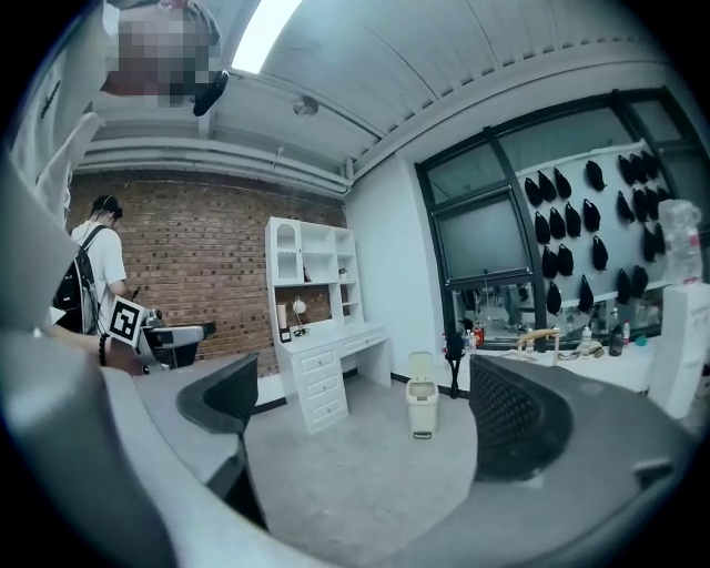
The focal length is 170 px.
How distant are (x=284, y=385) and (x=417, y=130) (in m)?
3.039

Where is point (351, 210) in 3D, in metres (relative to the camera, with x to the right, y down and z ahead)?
(-0.097, -1.026, 2.486)

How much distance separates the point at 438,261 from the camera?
5.700 ft

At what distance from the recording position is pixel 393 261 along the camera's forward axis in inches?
75.40

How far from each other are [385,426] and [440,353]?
0.887m

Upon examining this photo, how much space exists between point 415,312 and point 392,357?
2.270 ft

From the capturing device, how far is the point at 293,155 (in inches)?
72.10

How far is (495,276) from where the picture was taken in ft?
4.380

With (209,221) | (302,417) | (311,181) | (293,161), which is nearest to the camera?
(302,417)

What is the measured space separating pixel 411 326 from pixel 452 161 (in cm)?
206.0

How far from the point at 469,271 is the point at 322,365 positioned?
1689 mm

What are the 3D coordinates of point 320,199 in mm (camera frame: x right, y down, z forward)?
(-550, -1144, 2316)

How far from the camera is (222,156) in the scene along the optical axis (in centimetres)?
120.2

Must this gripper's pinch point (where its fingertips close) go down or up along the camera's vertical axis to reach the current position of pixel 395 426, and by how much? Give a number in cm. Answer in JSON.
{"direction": "down", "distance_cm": 120.5}

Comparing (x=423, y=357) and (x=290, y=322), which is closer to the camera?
(x=423, y=357)

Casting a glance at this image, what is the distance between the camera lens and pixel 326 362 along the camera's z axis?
1280mm

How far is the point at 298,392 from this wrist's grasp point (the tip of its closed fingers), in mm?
1357

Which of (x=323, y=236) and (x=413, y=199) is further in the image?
(x=323, y=236)

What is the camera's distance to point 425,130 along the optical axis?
1440mm

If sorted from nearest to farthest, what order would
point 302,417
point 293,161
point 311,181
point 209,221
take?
point 302,417 → point 209,221 → point 293,161 → point 311,181

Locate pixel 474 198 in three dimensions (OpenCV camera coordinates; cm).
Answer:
(119.0, -80.2, 141.8)

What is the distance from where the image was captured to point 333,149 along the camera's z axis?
6.305ft

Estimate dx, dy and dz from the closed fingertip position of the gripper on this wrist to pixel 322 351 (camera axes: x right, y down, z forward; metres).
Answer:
(-0.276, 0.546, 1.165)

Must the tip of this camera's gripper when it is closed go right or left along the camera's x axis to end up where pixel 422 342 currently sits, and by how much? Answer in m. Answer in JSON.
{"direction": "right", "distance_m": 0.684}

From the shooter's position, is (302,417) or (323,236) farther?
(323,236)

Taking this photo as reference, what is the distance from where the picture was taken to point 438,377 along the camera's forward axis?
146.5 cm

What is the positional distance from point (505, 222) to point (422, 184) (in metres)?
1.052
